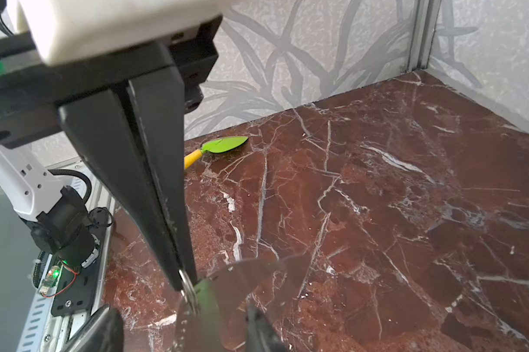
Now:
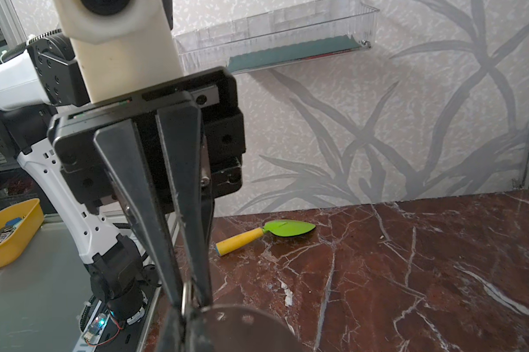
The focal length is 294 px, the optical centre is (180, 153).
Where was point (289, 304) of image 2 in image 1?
[232, 209]
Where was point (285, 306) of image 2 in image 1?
[229, 212]
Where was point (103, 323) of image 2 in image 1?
[57, 274]
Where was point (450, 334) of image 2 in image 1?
[359, 199]
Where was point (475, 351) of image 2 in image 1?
[378, 207]
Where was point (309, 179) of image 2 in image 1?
[238, 96]
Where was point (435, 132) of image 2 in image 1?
[341, 31]
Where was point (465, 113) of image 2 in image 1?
[364, 10]
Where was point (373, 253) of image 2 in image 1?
[298, 150]
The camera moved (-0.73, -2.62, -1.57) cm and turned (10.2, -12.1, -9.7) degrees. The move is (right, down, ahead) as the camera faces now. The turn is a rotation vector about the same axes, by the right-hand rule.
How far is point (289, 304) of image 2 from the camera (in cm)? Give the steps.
Same point in image 1: (232, 209)
Lens distortion: small, but non-square pixels can throw off triangulation
Depth: about 48.2 cm
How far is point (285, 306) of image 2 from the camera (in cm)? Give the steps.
Same point in image 1: (229, 212)
Lens distortion: small, but non-square pixels can throw off triangulation
Depth: about 48.0 cm
